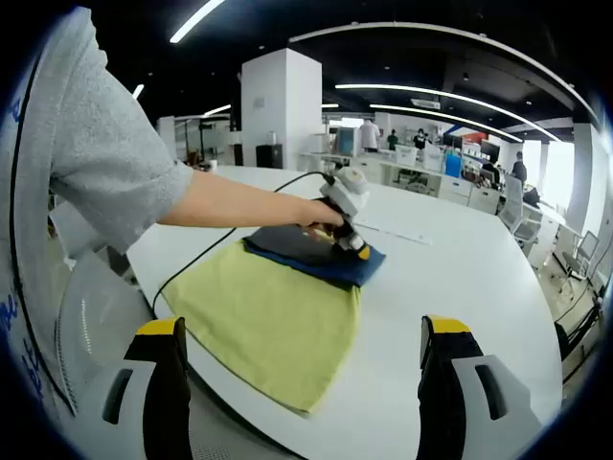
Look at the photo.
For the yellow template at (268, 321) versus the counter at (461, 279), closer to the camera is the yellow template.
